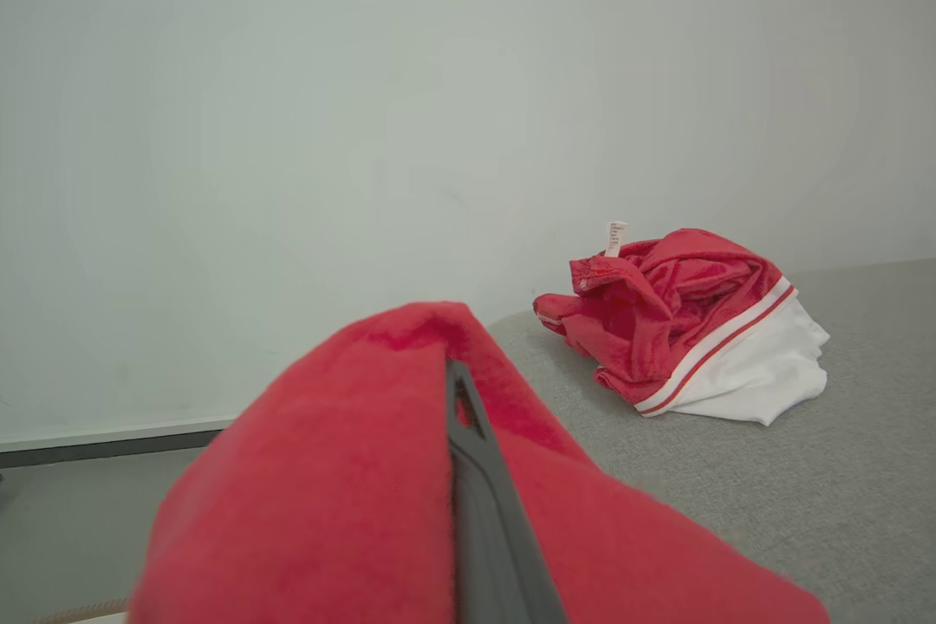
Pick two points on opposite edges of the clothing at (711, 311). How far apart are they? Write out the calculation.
Physical size ≈ 14.1 cm
Edges: (623, 396), (766, 260)
Size in pixels = √((766 - 623)² + (396 - 260)²) = 197 px
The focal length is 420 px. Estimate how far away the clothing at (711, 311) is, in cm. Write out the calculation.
Depth = focal length × physical size / size in pixels = 420 × 14.1 / 197 = 30.1 cm
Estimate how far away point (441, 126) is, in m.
0.593
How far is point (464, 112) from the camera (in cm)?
58.6
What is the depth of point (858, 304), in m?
0.365
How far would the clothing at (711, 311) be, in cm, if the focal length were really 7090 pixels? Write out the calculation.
Depth = focal length × physical size / size in pixels = 7090 × 14.1 / 197 = 507.5 cm
